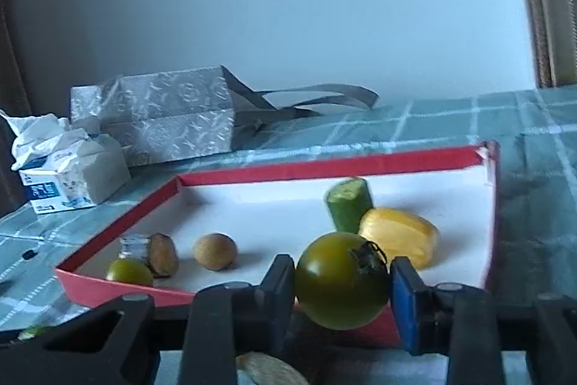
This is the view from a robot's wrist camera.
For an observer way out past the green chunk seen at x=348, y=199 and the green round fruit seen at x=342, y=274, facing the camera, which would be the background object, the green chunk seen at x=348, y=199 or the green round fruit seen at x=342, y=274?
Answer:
the green round fruit
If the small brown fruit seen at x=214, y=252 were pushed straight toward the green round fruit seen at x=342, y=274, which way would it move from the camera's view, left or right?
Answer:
right
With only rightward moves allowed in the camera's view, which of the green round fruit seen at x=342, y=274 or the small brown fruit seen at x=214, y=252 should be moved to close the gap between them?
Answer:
the small brown fruit
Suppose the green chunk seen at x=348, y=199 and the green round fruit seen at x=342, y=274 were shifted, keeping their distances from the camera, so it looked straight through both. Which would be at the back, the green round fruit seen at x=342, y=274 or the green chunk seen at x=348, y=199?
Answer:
the green chunk
